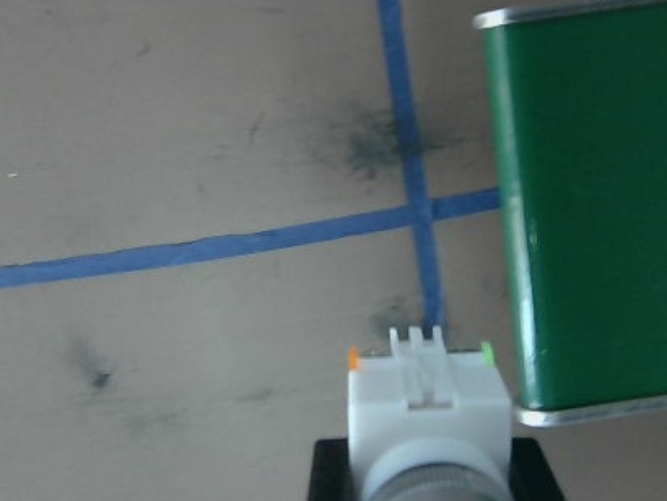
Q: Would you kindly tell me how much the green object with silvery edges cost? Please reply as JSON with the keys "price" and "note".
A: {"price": null, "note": "Sorry, the price can't be told from the photo."}
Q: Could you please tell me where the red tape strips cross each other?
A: The tape strips are actually blue rather than red, and they cross just to the left of the green object.
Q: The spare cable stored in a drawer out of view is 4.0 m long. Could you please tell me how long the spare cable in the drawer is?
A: The spare cable is 4.0 m long, according to the note provided.
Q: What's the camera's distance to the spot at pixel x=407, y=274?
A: 35.8 centimetres
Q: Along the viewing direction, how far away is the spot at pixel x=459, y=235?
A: 35.4 centimetres
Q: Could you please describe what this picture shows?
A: The picture shows a white gripper-like device at the bottom, above a scuffed greyish surface marked with crossing strips of tape, with a green, silver-rimmed object on the right.
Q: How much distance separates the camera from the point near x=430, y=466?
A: 13.4 centimetres
